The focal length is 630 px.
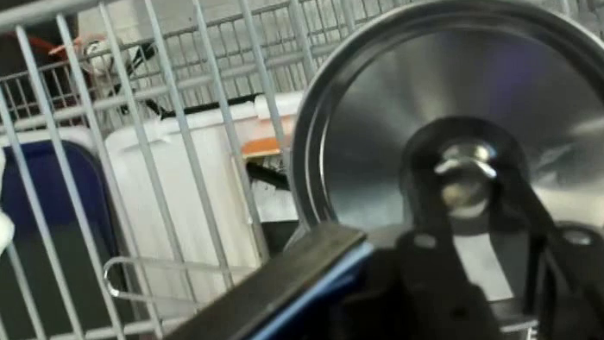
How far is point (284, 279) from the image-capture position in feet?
0.38

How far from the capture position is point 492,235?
161 millimetres

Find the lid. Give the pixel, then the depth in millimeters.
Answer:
(375, 122), 183 millimeters

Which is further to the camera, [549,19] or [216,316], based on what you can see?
[549,19]

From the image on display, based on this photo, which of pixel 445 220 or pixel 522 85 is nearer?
pixel 445 220

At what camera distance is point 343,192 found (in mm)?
190

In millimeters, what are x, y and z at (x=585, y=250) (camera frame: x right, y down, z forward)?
(55, 16, 120)

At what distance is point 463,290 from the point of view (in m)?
0.10

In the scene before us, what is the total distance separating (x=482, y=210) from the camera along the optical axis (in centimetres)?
16.8

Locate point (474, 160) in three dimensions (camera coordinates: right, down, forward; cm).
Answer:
(4.7, -0.2, 16.9)

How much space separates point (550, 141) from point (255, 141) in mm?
531

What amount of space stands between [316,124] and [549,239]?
0.265 feet

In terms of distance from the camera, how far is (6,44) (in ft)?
3.36

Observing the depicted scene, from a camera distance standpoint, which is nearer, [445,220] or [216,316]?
[216,316]

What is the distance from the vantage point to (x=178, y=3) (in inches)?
40.81

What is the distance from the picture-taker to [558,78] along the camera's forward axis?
0.17 m

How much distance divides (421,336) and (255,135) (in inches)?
23.97

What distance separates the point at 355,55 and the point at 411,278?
8.5 cm
